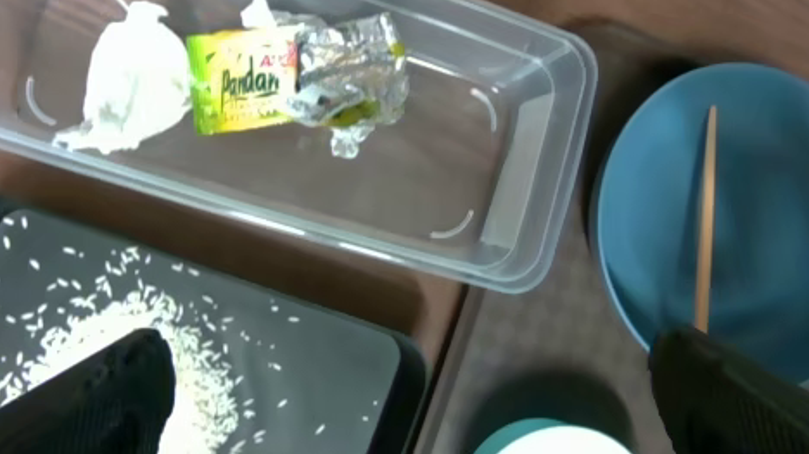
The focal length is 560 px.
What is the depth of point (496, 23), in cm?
28.4
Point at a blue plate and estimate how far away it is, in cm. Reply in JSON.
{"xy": [802, 252], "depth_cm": 38.4}
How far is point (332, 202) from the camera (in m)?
0.353
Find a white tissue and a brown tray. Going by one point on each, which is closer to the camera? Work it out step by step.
White tissue: pixel (137, 80), depth ≈ 30.2 cm
Brown tray: pixel (545, 353), depth ≈ 36.5 cm
Comparison: 30.2 < 36.5
Closer: white tissue
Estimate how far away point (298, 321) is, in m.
0.341
